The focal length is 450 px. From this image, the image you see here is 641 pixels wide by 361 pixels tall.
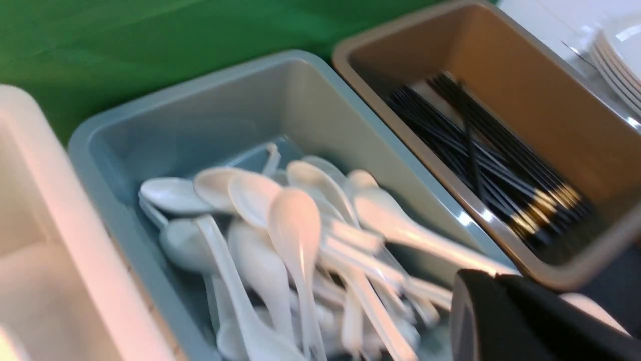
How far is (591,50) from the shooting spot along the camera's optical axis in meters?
0.615

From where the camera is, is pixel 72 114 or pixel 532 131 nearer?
pixel 72 114

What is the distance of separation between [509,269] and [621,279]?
0.680 feet

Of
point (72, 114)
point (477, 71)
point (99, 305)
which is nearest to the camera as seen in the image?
point (99, 305)

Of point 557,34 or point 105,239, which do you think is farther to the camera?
point 557,34

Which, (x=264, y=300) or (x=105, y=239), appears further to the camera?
(x=264, y=300)

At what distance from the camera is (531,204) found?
473 mm

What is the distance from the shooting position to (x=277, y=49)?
417 millimetres

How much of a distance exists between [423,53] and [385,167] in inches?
7.79

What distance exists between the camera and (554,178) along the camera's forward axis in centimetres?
49.8

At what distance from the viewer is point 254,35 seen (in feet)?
1.288

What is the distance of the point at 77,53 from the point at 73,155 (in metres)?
0.069

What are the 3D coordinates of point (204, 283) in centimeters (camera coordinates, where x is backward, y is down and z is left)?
(-34.9, 7.5, 9.1)

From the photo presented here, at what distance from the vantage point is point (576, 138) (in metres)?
0.489

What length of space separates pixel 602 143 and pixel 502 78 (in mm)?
130

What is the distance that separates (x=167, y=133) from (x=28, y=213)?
0.117 m

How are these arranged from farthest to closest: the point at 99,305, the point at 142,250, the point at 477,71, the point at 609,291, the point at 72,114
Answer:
the point at 477,71
the point at 609,291
the point at 72,114
the point at 142,250
the point at 99,305

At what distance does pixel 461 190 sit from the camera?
36.6 cm

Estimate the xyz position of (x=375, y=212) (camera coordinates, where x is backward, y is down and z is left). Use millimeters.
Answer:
(-367, 22, -43)

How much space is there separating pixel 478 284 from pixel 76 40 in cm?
30.3

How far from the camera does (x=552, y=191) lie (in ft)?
1.600

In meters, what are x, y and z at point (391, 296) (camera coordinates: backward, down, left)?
(-0.339, 0.083, -0.052)

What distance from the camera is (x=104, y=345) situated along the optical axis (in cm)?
33.8
